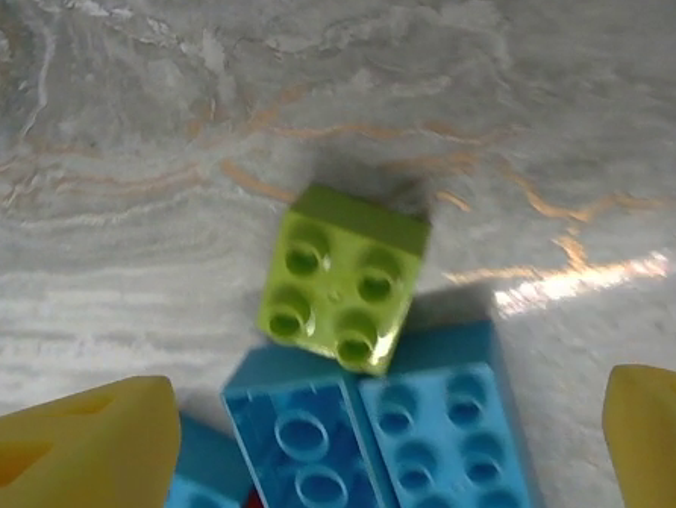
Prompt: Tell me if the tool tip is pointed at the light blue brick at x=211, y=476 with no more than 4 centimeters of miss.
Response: no

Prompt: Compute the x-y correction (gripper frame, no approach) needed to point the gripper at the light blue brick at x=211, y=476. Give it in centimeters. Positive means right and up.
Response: -4.7, -6.9

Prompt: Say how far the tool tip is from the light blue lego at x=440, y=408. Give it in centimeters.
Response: 4.4

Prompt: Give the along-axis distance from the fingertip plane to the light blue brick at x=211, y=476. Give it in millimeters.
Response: 39

